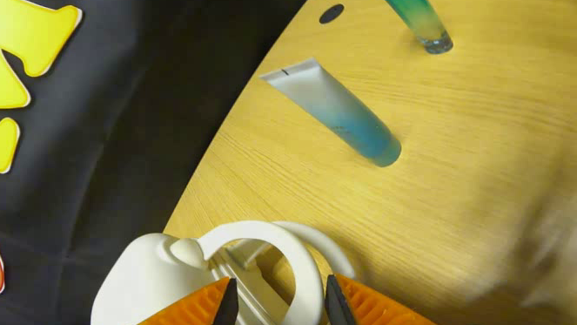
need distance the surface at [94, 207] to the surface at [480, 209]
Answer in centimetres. ~51.6 cm
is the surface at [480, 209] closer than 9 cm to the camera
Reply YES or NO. NO
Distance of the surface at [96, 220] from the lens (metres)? ~0.390 m
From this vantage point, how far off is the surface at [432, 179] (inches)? ~6.6 in
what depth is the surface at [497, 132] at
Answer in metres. ~0.145 m
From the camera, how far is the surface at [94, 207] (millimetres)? ~384 mm
